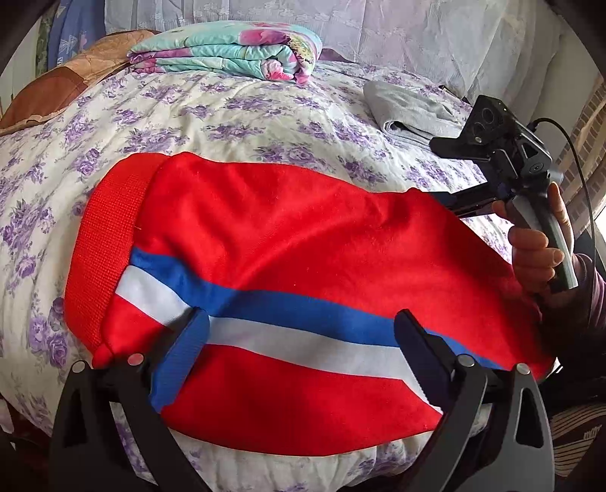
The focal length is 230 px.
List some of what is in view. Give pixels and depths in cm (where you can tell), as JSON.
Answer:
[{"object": "pants", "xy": [284, 235], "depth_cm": 13.2}, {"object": "bed", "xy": [235, 114], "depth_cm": 25.1}, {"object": "folded towel", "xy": [413, 110], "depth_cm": 35.1}, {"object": "folded quilt", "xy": [227, 51]}]

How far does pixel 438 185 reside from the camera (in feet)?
0.986

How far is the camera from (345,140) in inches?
11.41

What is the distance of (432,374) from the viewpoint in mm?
70

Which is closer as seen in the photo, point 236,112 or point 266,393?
point 266,393

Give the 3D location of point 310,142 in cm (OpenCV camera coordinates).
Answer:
(1.0, -11.5, 23.4)

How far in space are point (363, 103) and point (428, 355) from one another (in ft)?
1.738

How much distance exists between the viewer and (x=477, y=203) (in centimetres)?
19.1

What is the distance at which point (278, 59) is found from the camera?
346 millimetres

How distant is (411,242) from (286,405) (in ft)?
0.450

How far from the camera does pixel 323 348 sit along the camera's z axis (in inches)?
4.20

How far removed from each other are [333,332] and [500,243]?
33.5 centimetres

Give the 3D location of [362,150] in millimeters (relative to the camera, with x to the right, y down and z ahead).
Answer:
(81, -131, 284)

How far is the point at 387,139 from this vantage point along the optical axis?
348mm

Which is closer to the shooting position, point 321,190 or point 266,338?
point 266,338

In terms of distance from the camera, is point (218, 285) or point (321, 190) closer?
point (218, 285)

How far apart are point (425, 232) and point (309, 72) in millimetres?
404

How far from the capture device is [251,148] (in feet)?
0.677
